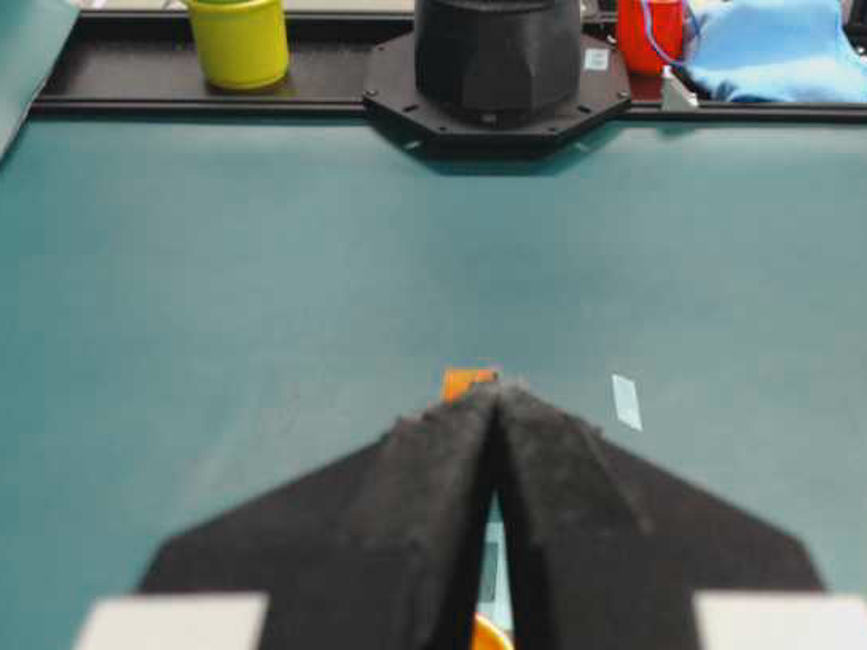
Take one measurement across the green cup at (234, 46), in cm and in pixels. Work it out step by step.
True size ≈ 7.6 cm
Edges: (195, 46), (287, 46)
Size in the image = 287 - 195 = 92 px
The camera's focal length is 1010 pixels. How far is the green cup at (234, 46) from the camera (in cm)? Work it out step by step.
Depth = focal length · true size / size in the image = 1010 · 7.6 / 92 = 83.4 cm
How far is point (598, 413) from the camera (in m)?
0.548
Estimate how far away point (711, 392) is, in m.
0.570
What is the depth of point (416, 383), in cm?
56.7
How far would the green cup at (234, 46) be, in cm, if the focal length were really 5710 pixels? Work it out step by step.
Depth = focal length · true size / size in the image = 5710 · 7.6 / 92 = 471.7 cm
